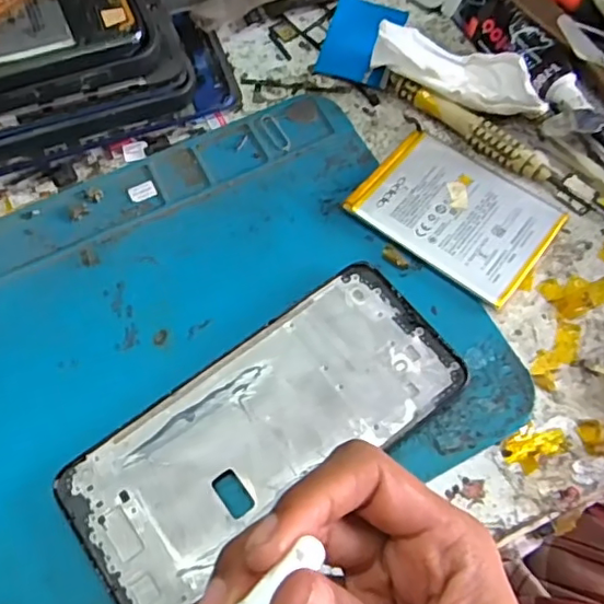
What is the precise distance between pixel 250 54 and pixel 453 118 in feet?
0.391

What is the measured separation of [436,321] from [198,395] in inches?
4.23

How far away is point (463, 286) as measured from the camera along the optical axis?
0.913 ft

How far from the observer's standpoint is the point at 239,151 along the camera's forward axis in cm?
31.6

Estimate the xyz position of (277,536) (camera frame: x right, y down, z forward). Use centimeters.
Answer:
(-0.6, 5.4, 14.3)

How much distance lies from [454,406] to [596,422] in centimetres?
5.7

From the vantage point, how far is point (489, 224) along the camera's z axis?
0.291 metres

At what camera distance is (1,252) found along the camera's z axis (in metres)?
0.295

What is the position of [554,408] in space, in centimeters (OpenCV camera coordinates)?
(10.4, 4.4, 25.8)

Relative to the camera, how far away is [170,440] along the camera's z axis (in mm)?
251

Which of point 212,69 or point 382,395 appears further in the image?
point 212,69

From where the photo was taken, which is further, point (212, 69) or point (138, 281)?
point (212, 69)

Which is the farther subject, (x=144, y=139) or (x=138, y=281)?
(x=144, y=139)

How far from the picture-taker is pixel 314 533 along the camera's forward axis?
0.489ft

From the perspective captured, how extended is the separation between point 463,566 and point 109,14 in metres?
0.253

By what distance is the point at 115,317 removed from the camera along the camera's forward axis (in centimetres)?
28.0

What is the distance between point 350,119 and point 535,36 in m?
0.105

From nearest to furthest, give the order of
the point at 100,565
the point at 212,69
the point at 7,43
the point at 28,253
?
the point at 100,565
the point at 7,43
the point at 28,253
the point at 212,69

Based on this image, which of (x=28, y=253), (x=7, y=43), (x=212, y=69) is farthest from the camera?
(x=212, y=69)

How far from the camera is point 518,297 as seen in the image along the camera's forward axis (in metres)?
0.280

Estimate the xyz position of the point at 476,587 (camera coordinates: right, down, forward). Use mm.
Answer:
(47, 76, 166)

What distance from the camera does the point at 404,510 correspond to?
0.551 ft

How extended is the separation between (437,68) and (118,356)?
0.676ft
